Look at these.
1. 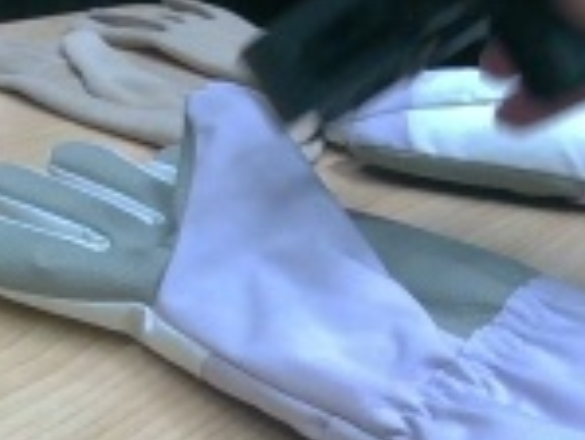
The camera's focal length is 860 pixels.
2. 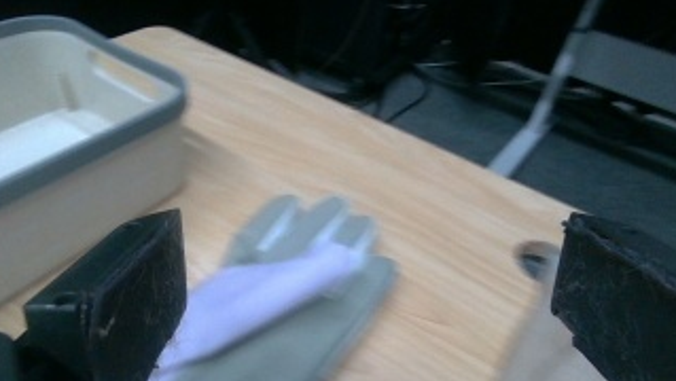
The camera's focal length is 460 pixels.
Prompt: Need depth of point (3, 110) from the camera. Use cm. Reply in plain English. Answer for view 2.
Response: From where the picture was taken, point (3, 110) is about 39.8 cm away.

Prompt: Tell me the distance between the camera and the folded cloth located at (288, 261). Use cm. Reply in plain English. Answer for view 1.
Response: The range from the camera to the folded cloth located at (288, 261) is 22.9 cm.

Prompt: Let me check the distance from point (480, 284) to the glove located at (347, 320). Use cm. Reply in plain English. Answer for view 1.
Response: From point (480, 284) to the glove located at (347, 320) it is 4.4 cm.

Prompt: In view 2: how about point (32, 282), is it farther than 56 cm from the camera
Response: no

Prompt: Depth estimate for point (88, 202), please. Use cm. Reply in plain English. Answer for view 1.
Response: Seen from the camera, point (88, 202) lies at a depth of 28.3 cm.

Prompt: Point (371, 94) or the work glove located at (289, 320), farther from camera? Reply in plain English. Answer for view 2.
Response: As for point (371, 94) and the work glove located at (289, 320), the farther away is point (371, 94).

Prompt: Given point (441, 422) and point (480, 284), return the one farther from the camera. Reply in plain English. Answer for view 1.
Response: Of point (441, 422) and point (480, 284), the one with the larger depth is point (480, 284).

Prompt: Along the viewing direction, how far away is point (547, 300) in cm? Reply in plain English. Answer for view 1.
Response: The estimated depth of point (547, 300) from the camera is 23.0 cm.

